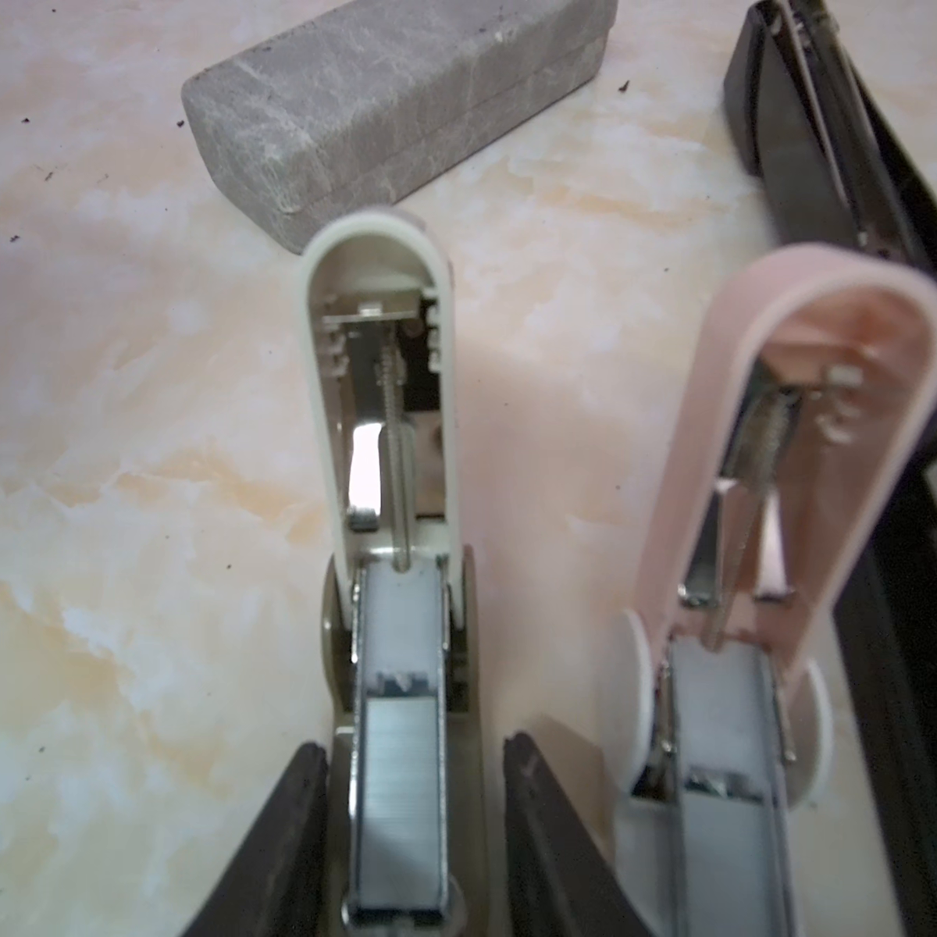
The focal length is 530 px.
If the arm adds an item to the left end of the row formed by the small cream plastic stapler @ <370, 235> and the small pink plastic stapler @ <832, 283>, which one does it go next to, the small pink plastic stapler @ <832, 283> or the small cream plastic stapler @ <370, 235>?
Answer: the small cream plastic stapler
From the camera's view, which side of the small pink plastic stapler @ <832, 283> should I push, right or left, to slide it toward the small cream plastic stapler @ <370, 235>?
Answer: right
